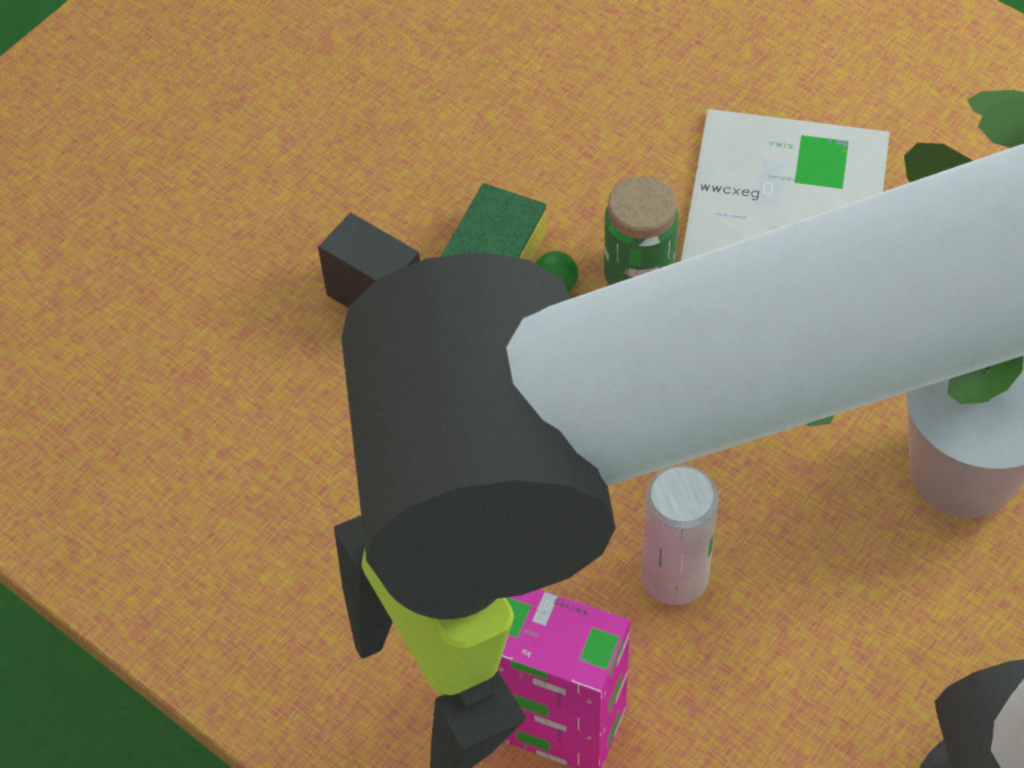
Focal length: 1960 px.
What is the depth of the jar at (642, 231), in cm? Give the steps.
Physical size: about 5.9 cm
Edges: (605, 231), (677, 231)
Size in pixels = 677 - 605 = 72 px
Depth = focal length * physical size / size in pixels = 1960 * 5.9 / 72 = 160.6 cm
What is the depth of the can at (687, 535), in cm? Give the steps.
Physical size: about 5.2 cm
Edges: (643, 531), (713, 538)
Size in pixels = sqrt((713 - 643)^2 + (538 - 531)^2) = 70 px
Depth = focal length * physical size / size in pixels = 1960 * 5.2 / 70 = 145.6 cm
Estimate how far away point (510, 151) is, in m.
1.774
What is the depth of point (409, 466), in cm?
80.7
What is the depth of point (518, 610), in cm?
135.6
